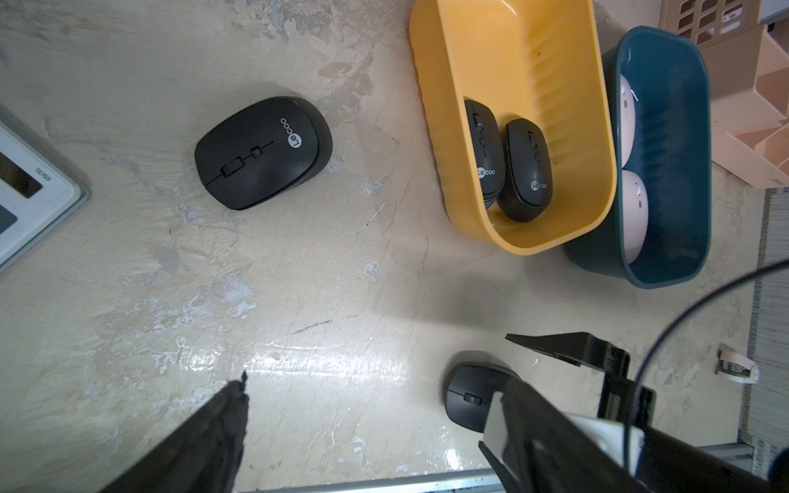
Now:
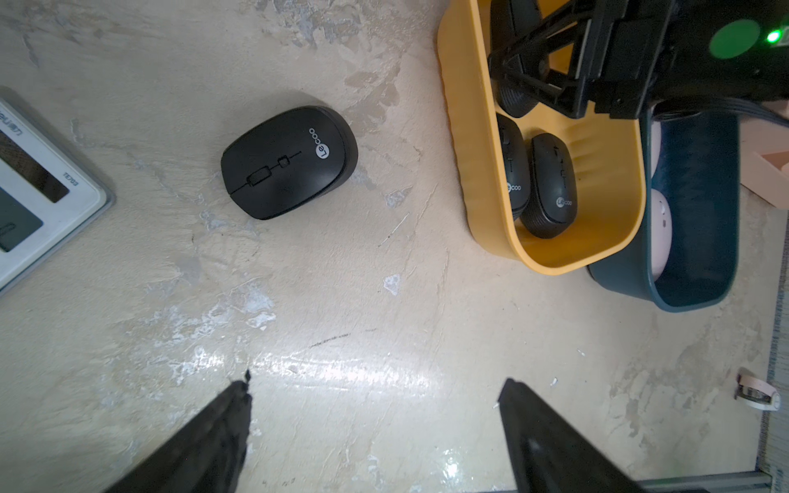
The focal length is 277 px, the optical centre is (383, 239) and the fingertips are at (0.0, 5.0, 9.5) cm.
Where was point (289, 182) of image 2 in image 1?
[263, 172]
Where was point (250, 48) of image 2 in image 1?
[221, 41]
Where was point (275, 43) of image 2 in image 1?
[246, 35]
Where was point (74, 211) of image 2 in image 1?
[48, 206]
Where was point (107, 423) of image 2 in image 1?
[91, 413]
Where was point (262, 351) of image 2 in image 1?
[244, 340]
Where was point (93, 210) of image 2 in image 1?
[67, 205]
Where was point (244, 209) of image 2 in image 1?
[219, 200]
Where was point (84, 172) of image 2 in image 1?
[56, 168]
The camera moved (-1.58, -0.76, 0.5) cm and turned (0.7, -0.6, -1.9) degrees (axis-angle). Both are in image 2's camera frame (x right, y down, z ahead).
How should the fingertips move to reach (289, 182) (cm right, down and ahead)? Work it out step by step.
Same point in image 1: (263, 172)
Lens distortion: small
Without the rotation = (263, 172) rotated by (-0.7, 0.6, 1.9) degrees = (269, 172)
Disparity in x = 269 - 289 = -20 px
Pixels from centre = 269 - 383 = -114 px
Depth = (focal length · move right - pixels from centre · move ahead) / disparity = (277 · (-1.58) - (-114) · 0.5) / (-20) = (-437.66 - (-57)) / (-20) = -380.66 / (-20) = 19.0 cm
Right of the camera ≈ -6.5 cm
Down from the camera ≈ -3.7 cm
From the fingertips = (right, down, depth) - fingertips = (-6.5, -3.7, 19.0) - (0.0, 5.0, 9.5) = (-6.5, -8.7, 9.5) cm
Would the fingertips close on that exact spot? no
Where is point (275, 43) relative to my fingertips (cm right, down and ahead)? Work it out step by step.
Same point in image 1: (246, 35)
Lens distortion: small
Without the rotation = (246, 35) rotated by (-0.7, 0.6, 1.9) degrees = (257, 37)
Disparity in x = 257 - 275 = -18 px
Pixels from centre = 257 - 383 = -126 px
Depth = (focal length · move right - pixels from centre · move ahead) / disparity = (277 · (-1.58) - (-126) · 0.5) / (-18) = (-437.66 - (-63)) / (-18) = -374.66 / (-18) = 20.8 cm
Right of the camera ≈ -8.1 cm
Down from the camera ≈ -13.9 cm
From the fingertips = (right, down, depth) - fingertips = (-8.1, -13.9, 20.8) - (0.0, 5.0, 9.5) = (-8.1, -18.9, 11.3) cm
Would the fingertips close on that exact spot? no
